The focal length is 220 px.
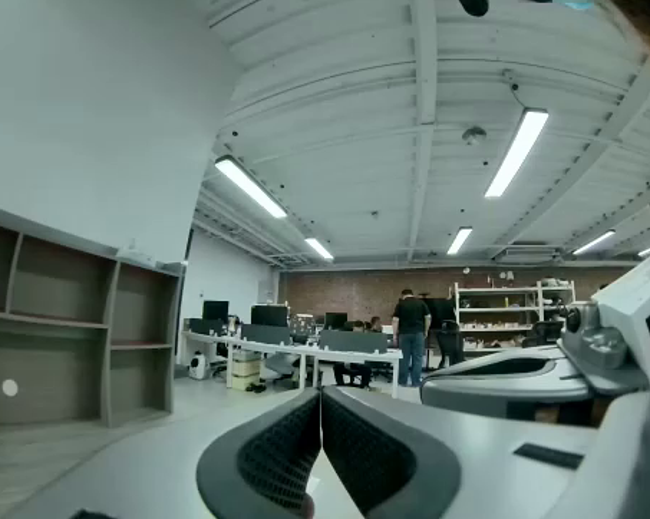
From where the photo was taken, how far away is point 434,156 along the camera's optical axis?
87.88 inches

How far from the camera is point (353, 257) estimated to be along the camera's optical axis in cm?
526.1

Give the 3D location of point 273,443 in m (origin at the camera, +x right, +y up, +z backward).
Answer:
(-0.019, -0.068, -0.063)

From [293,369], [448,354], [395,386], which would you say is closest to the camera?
[395,386]

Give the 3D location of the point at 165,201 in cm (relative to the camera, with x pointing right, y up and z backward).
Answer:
(-70.2, 27.5, -82.2)

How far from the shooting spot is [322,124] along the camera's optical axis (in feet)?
6.308

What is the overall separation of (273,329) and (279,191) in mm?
1959

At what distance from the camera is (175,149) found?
86.3cm

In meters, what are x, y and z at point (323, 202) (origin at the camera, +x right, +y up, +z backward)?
(-0.019, 0.890, -3.366)

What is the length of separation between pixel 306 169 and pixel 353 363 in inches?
105.64

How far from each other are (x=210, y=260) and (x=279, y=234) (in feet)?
5.014

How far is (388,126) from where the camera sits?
75.23 inches

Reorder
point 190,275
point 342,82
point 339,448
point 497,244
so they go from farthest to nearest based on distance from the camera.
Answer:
point 497,244
point 190,275
point 342,82
point 339,448

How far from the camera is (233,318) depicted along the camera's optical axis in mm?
3297

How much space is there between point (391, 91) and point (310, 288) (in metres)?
4.509

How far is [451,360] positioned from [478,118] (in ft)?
9.591

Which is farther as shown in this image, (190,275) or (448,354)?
(190,275)

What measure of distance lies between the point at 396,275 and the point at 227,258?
392.8cm

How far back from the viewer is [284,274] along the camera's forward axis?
5662mm

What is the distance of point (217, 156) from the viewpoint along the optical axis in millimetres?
2195

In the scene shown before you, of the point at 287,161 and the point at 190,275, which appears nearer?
the point at 287,161

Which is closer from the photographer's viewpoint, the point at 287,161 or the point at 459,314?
the point at 287,161

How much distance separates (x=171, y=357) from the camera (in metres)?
0.673
